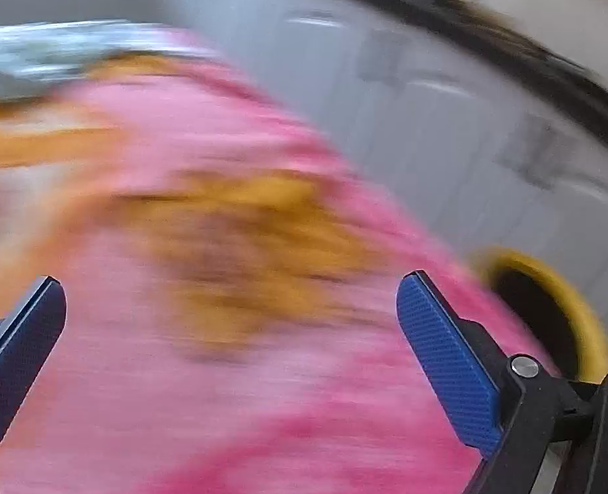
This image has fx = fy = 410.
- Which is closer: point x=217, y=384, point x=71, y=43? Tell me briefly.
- Weighing point x=217, y=384 against point x=71, y=43 for camera distance, the nearer is point x=217, y=384.
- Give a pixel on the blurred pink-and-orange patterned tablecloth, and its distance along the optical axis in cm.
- x=260, y=445, 21.0 centimeters
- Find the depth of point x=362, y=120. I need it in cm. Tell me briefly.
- In camera coordinates, point x=362, y=120 has a depth of 99.4 centimeters.
